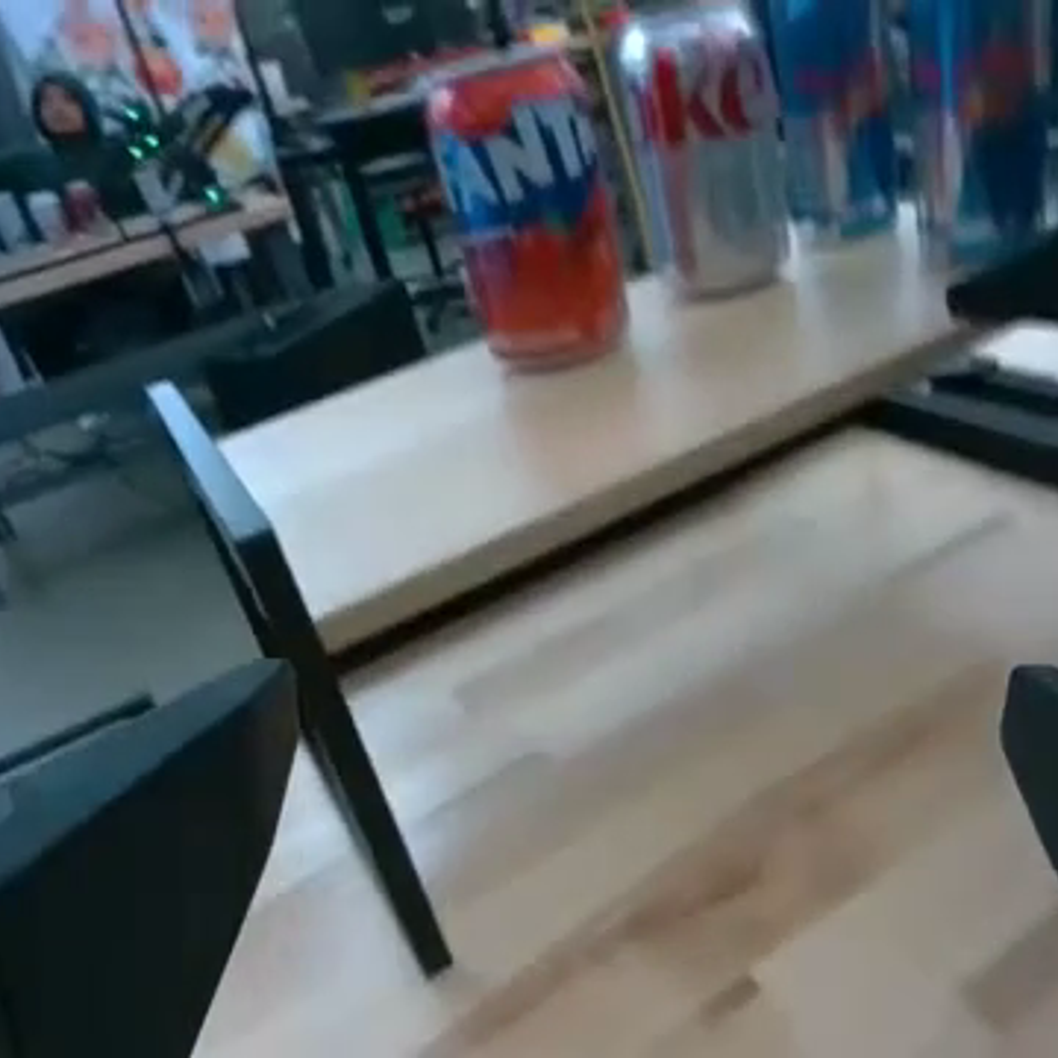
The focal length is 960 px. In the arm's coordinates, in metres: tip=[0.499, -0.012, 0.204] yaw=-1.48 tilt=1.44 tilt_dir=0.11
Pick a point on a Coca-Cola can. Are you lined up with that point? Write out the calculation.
Coca-Cola can: at (692, 54)
Spot straight below the gripper: below the image
Gap right in the image ≈ 0.052 m
Gap up in the image ≈ 0.364 m
Image right, in the arm's axes = (cos(yaw), sin(yaw)) = (cos(-1.48), sin(-1.48)) = (0.091, -0.996)
Image up, in the arm's axes = (-sin(yaw), cos(yaw)) = (0.996, 0.091)
Move = gap right × image right + gap up × image up = 0.052 × (0.091, -0.996) + 0.364 × (0.996, 0.091) = (0.367, -0.019) m
Target = tip + move = (0.499, -0.012) + (0.367, -0.019) = (0.866, -0.031) m
Length of the move = √(0.367² + (-0.019)²) = 0.367 m
Lined up (within 0.02 m)? 0.367 ≥ 0.02, so no
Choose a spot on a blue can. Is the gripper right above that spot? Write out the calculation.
Blue can: at (985, 69)
Spot straight below the gripper: below the image
Gap right in the image ≈ 0.163 m
Gap up in the image ≈ 0.330 m
Image right, in the arm's axes = (cos(yaw), sin(yaw)) = (cos(-1.48), sin(-1.48)) = (0.091, -0.996)
Image up, in the arm's axes = (-sin(yaw), cos(yaw)) = (0.996, 0.091)
Move = gap right × image right + gap up × image up = 0.163 × (0.091, -0.996) + 0.330 × (0.996, 0.091) = (0.344, -0.132) m
Target = tip + move = (0.499, -0.012) + (0.344, -0.132) = (0.843, -0.144) m
Length of the move = √(0.344² + (-0.132)²) = 0.368 m
Lined up (within 0.02 m)? 0.368 ≥ 0.02, so no
